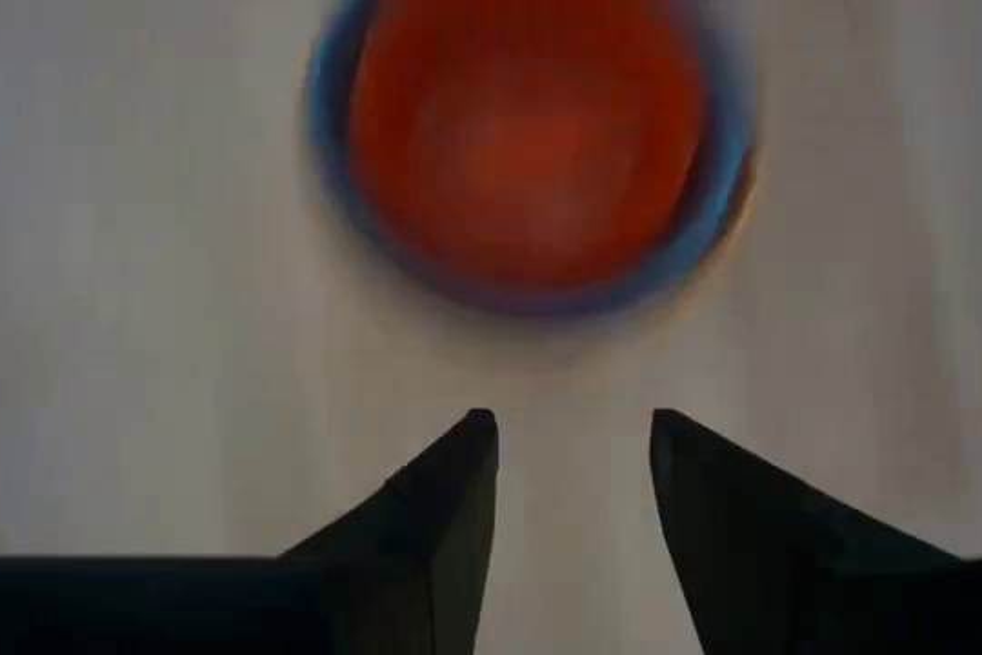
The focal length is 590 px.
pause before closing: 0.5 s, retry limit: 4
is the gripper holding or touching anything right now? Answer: no, nothing
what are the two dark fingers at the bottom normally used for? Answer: they're used for gripping and picking things up.
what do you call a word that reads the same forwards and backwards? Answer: a palindrome
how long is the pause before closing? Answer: the pause before closing is 0.5 s.
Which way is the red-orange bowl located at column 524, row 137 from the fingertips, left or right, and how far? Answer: 1.2 centimetres left
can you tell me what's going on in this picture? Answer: a blurry, dim view looking past two dark gripper fingers at a round red and blue object on a pale surface.
